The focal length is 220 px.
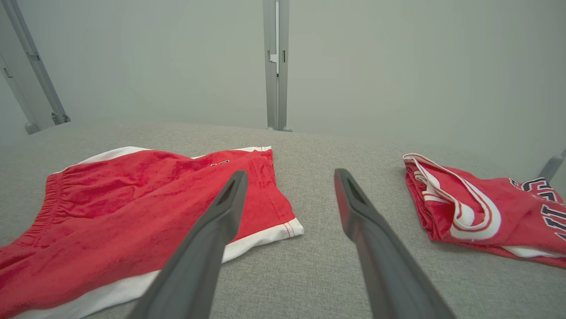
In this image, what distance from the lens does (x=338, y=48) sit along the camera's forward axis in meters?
0.66

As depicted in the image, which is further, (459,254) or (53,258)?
(459,254)

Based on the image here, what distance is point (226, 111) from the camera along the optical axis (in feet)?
2.76

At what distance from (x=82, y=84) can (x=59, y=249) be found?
41.78 inches

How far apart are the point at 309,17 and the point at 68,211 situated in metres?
0.70

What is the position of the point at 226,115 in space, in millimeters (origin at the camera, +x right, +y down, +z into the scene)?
(-212, -166, 853)

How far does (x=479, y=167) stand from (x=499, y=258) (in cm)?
22.8

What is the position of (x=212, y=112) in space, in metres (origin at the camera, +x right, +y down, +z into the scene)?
(-0.267, -0.180, 0.855)

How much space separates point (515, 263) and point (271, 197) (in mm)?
267

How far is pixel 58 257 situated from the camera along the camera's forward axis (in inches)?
7.03

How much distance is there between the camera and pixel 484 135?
0.70 m

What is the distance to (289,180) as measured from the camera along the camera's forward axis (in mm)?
317

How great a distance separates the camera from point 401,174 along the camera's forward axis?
338 mm

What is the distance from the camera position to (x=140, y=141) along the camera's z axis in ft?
1.41

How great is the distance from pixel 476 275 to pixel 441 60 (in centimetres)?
64.7

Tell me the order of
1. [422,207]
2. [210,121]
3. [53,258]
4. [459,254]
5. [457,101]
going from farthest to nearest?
[210,121] > [457,101] > [422,207] > [459,254] > [53,258]

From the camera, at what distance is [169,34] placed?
2.384 feet

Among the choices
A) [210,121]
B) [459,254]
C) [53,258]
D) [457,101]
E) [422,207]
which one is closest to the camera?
[53,258]

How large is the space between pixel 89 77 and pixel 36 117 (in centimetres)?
34.4

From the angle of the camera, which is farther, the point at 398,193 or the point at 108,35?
the point at 108,35

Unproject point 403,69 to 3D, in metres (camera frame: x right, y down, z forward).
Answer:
(0.375, -0.270, 0.656)

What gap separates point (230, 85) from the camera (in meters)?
0.78

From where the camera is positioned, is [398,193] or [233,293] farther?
[398,193]
